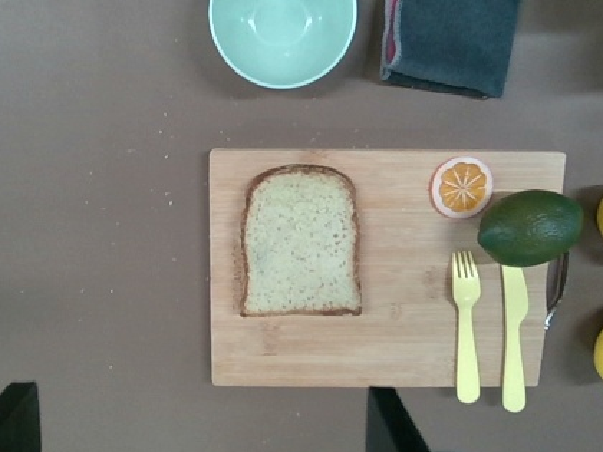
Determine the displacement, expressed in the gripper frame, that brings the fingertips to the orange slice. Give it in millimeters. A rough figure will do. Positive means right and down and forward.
[215, -34, 351]
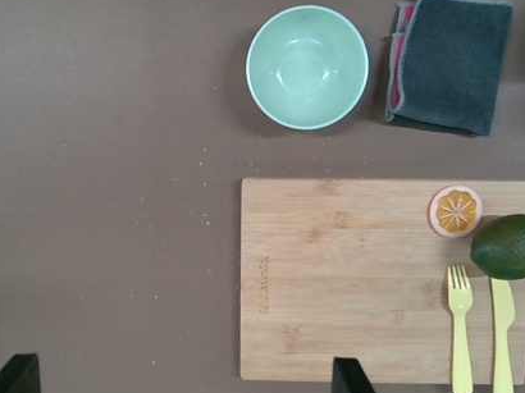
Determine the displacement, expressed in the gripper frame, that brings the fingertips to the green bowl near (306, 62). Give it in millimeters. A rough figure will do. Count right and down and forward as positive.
[103, -151, 381]
